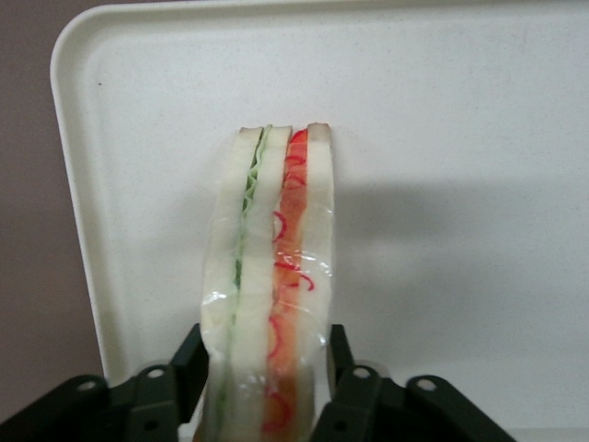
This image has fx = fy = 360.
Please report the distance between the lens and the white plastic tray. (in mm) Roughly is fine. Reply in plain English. Its depth is about 185 mm.
